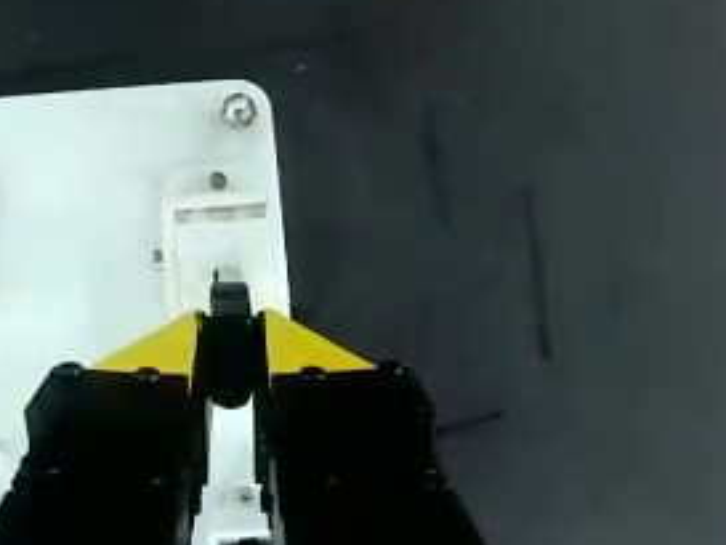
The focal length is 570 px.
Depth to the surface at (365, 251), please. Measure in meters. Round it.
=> 0.16 meters
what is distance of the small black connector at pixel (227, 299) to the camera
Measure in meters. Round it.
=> 0.11 meters
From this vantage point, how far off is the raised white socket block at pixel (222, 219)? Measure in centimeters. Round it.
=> 13 centimeters
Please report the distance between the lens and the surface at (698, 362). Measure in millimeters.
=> 198 millimeters
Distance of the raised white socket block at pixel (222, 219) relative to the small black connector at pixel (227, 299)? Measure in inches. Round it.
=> 1 inch
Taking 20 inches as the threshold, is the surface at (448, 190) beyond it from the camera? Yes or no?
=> no
